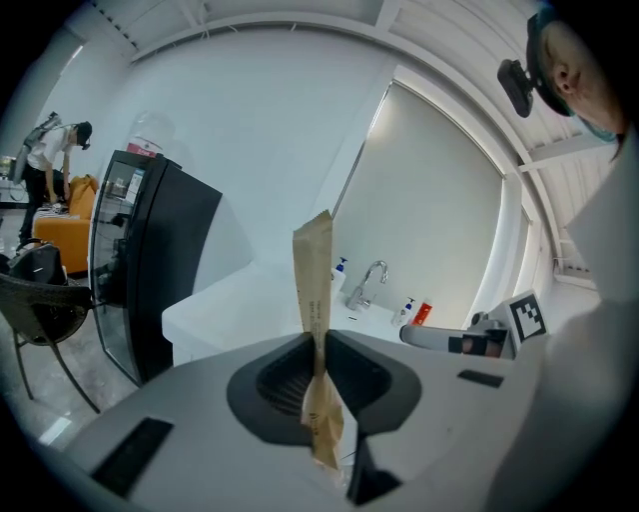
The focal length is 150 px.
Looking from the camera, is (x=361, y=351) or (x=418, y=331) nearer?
(x=361, y=351)

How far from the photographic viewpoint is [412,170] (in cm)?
87.5

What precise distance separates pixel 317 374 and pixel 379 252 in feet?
2.881

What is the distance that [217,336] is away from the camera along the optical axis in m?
0.211

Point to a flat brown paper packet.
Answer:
(314, 291)

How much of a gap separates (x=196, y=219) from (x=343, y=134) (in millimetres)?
813

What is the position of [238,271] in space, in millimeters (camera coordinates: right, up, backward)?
(-300, -55, -512)

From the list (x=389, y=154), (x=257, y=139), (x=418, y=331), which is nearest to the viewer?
(x=418, y=331)

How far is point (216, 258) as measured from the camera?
655 millimetres

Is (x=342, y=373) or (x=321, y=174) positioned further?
(x=321, y=174)

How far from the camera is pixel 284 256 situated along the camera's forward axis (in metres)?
0.683

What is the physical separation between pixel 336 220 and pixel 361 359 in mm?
822

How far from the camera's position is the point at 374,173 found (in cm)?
85.1

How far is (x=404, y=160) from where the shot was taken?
2.837 feet

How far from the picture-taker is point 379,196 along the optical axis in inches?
33.99

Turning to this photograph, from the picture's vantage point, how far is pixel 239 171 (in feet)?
2.058

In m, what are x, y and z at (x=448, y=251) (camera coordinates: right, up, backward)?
(0.987, 0.039, -0.951)

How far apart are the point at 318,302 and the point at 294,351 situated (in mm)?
38
